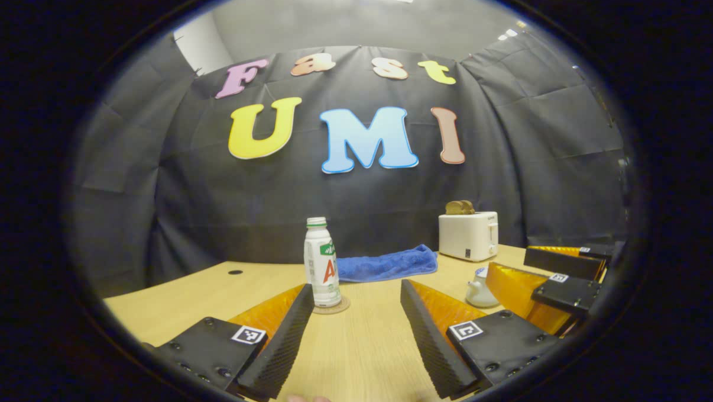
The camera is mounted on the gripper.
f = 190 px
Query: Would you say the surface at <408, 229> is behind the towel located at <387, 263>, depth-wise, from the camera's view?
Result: yes
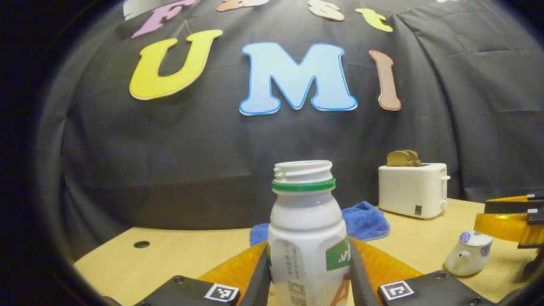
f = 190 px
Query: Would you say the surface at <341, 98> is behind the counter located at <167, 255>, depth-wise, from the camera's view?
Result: yes
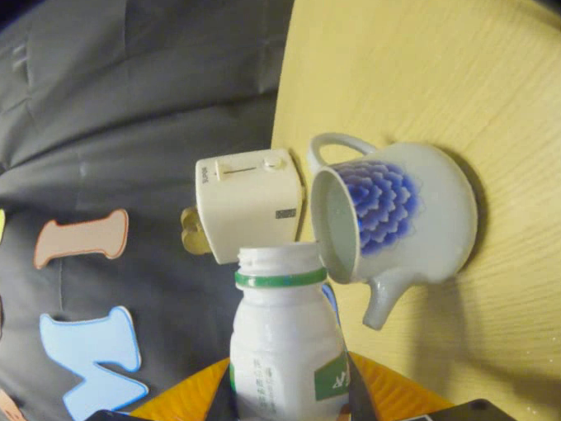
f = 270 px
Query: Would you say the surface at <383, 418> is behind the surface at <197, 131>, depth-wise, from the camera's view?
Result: no
